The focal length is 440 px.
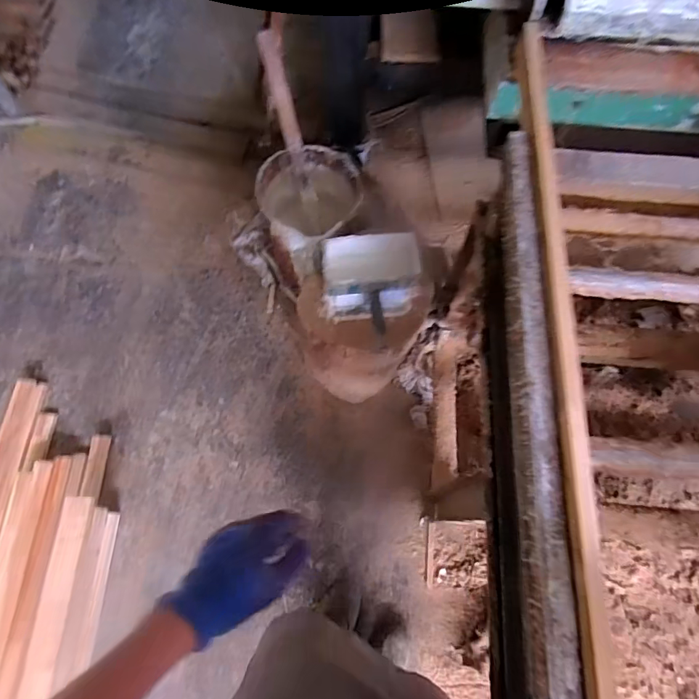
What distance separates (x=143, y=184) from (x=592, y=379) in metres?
1.830

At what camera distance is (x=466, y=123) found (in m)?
1.748

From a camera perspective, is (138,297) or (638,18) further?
(138,297)

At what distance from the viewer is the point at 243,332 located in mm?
1499

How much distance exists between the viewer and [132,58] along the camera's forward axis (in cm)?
213.7

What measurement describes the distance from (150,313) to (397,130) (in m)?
1.260

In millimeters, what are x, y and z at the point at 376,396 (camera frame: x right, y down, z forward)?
(87, 149, 1403)

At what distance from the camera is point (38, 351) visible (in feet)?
4.898

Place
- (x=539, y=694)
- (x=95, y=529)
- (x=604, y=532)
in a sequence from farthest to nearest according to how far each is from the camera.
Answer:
(x=95, y=529) → (x=604, y=532) → (x=539, y=694)

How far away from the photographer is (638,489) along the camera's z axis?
131.8 cm

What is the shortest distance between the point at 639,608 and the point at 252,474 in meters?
1.134

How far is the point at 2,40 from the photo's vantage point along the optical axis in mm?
1889

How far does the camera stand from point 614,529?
1.018 meters

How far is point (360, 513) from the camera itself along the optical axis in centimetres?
128.8

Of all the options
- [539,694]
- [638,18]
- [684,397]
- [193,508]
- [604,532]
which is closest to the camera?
[539,694]

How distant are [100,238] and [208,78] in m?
0.957

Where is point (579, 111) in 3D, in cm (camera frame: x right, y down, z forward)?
(44.7, -46.3, 86.3)

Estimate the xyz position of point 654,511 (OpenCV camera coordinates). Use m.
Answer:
(0.740, 0.394, 1.074)

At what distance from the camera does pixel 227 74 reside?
6.732ft

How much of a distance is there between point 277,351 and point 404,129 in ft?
3.691

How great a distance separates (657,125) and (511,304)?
0.646 m

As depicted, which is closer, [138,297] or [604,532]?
[604,532]
